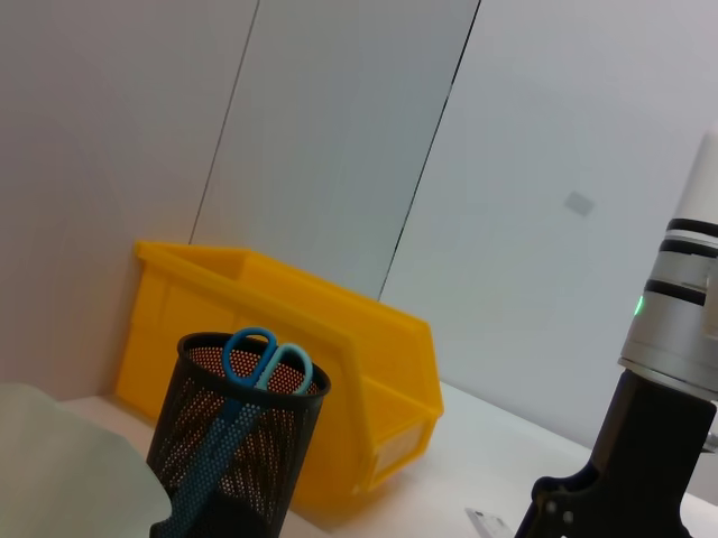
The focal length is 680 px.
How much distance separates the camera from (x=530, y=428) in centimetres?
79.1

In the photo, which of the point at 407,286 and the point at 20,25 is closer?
the point at 20,25

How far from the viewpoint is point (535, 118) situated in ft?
2.69

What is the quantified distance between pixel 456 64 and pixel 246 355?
0.58 meters

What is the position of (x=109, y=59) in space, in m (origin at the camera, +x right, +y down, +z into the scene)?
(-0.146, -0.128, 0.417)

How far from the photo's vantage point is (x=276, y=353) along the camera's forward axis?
0.39 m

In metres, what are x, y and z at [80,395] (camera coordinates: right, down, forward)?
(-0.194, 0.089, 0.494)

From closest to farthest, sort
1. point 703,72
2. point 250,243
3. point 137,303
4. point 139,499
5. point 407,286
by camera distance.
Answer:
point 139,499, point 137,303, point 250,243, point 703,72, point 407,286

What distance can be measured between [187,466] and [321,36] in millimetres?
398

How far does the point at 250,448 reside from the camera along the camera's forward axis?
0.33m

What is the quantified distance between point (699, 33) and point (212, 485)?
71.1cm

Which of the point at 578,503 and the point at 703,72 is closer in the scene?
the point at 578,503

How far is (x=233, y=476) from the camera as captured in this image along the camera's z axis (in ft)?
1.10

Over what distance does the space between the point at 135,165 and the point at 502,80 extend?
52.1 centimetres

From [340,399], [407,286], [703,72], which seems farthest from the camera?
[407,286]

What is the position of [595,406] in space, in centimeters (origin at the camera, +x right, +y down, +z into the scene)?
(28.4, 15.7, 80.2)

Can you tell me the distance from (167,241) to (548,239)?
48.1 cm

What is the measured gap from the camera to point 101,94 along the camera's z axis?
1.379ft

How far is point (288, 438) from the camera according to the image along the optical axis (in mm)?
338

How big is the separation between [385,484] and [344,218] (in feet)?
1.04

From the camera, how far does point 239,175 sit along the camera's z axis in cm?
56.2

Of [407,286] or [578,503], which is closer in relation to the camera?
[578,503]

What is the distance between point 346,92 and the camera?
2.157ft
